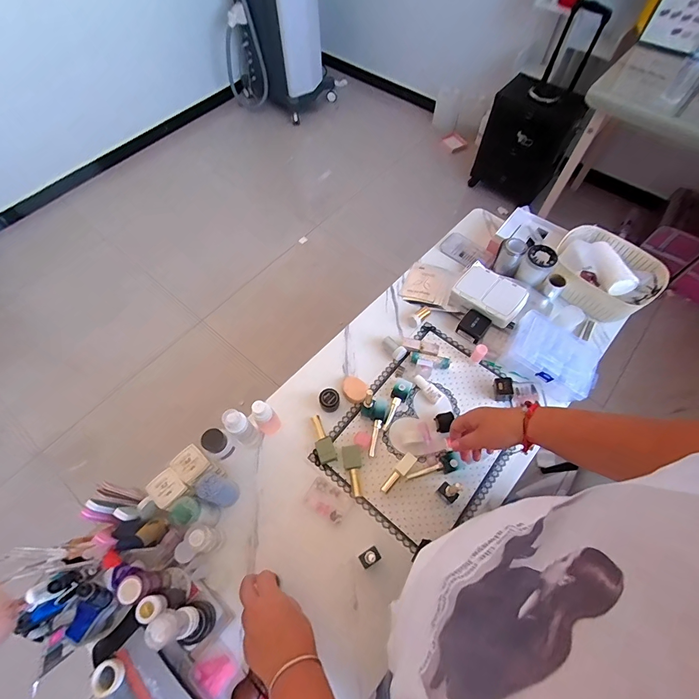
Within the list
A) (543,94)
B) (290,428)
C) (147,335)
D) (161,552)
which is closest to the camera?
(161,552)

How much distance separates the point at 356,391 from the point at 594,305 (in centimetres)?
53.0

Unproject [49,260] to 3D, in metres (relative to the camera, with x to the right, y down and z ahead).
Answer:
(-1.629, -0.481, 2.019)

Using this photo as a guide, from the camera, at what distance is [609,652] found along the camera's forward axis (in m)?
0.191

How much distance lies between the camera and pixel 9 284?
191.1cm

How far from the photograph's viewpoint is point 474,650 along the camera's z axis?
0.833 ft

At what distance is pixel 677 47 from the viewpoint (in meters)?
1.305

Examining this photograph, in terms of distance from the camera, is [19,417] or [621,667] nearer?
[621,667]

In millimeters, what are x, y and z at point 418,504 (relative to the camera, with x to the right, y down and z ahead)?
(121, 270, 650)

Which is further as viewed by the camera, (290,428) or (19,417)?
(19,417)

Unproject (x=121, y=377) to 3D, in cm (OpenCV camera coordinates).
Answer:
(-131.8, 16.3, 214.7)

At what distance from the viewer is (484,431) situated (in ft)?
1.791

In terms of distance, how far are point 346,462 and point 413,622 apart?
0.991 feet

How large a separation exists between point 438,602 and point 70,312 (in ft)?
7.842

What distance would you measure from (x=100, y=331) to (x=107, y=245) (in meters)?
0.497

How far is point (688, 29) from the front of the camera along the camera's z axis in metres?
1.252

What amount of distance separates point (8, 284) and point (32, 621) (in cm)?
209.4

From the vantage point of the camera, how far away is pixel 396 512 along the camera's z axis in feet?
2.108

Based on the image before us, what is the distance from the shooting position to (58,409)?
189.2 centimetres

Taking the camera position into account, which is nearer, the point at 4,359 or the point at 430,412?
the point at 430,412

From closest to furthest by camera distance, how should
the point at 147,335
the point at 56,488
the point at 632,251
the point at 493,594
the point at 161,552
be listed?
the point at 493,594 < the point at 161,552 < the point at 632,251 < the point at 56,488 < the point at 147,335

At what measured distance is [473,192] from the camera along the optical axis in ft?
6.992

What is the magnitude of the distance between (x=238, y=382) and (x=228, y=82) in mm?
1960
